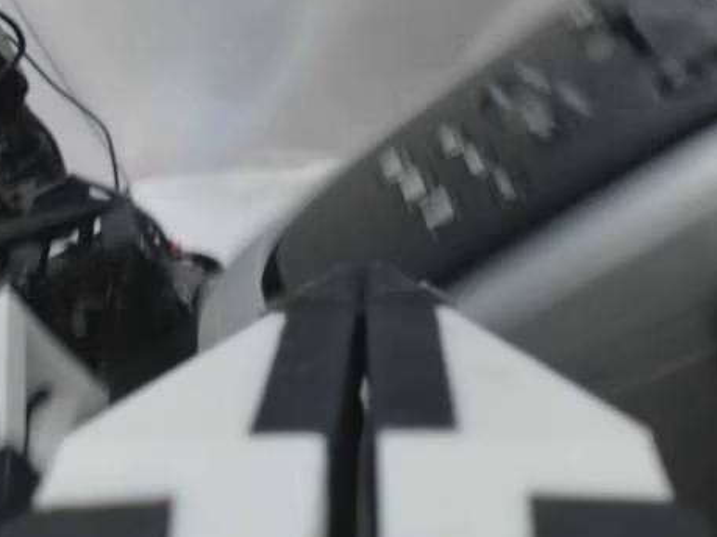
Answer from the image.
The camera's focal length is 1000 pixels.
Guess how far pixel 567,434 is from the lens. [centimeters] 7.2 cm
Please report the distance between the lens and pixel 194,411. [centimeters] 7.6 cm
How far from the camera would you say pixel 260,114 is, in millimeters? 934 mm
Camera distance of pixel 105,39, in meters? 0.920 m
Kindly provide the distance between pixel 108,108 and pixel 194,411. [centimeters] 94.4 cm
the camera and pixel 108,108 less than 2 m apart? yes
